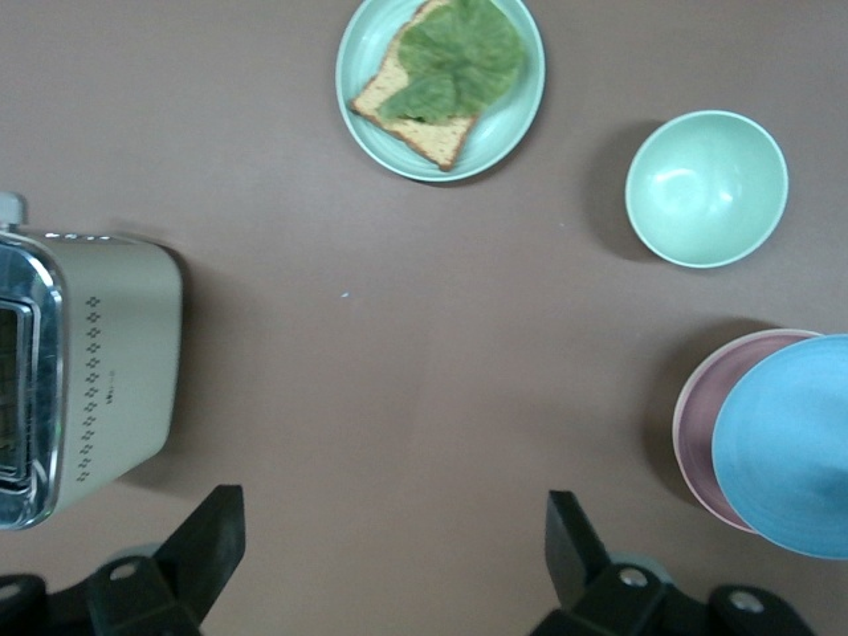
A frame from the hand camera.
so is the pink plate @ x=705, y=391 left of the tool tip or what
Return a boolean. False
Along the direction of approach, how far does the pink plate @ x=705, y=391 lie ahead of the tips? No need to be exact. About 13 inches.
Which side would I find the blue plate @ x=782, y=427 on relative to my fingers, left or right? Right.
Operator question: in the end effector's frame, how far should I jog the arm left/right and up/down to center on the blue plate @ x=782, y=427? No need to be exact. Right 10 inches and down 1 inch.
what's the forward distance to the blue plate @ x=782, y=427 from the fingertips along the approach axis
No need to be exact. About 8 inches.
